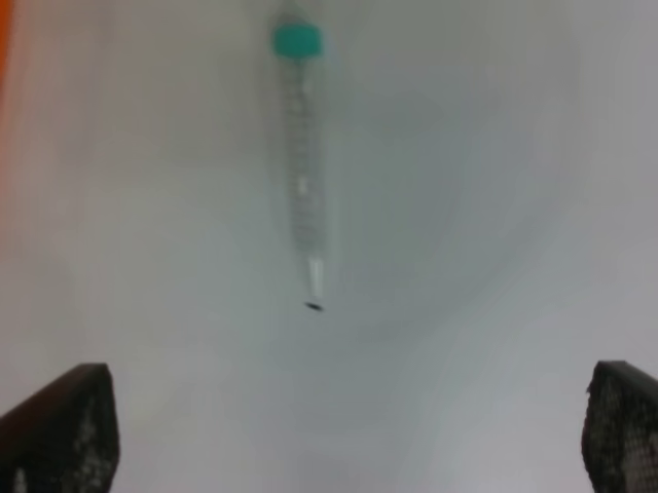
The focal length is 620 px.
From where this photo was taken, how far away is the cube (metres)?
I can't spot any cube.
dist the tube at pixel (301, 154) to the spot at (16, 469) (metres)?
About 0.201m.
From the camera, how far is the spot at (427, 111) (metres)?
Somewhere near 0.266m.
